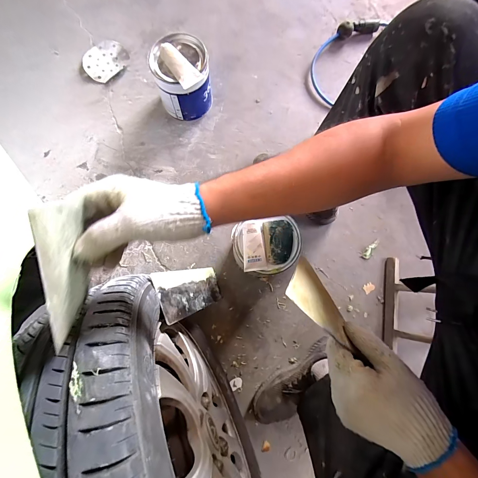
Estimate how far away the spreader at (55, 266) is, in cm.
22.9
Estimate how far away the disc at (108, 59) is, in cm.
85.9
